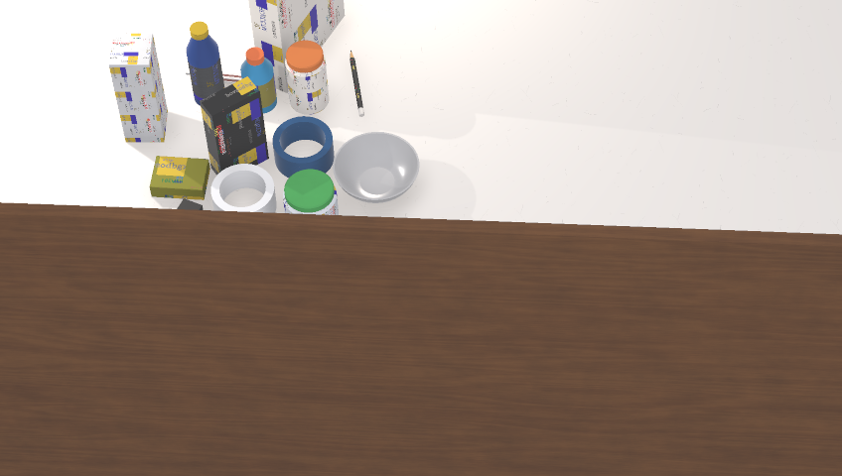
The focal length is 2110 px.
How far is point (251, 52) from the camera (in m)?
3.507
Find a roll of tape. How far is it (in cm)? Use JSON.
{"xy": [298, 133], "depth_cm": 353.8}
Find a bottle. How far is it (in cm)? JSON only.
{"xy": [260, 76], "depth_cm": 351.8}
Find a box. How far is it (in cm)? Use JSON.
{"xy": [234, 126], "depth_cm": 341.5}
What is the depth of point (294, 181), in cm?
338.1
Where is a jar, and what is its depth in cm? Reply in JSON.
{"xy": [307, 77], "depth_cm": 350.1}
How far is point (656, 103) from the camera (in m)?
3.581
